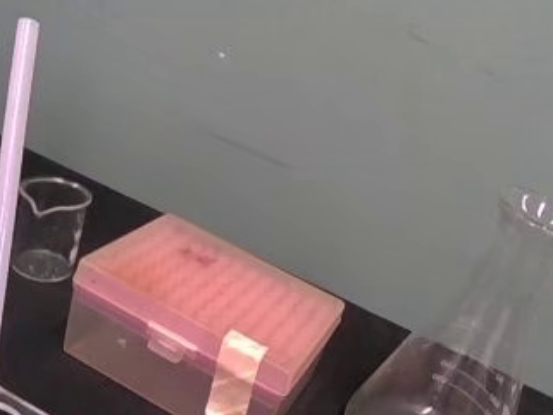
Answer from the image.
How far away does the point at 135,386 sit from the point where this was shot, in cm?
approx. 33.3 cm
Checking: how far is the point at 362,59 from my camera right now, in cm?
approx. 68.3 cm
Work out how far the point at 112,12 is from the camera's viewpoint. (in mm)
approx. 770 mm
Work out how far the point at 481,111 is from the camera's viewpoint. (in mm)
approx. 654 mm
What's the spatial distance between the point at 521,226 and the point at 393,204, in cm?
approx. 42.6 cm
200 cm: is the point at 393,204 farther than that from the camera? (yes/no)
no
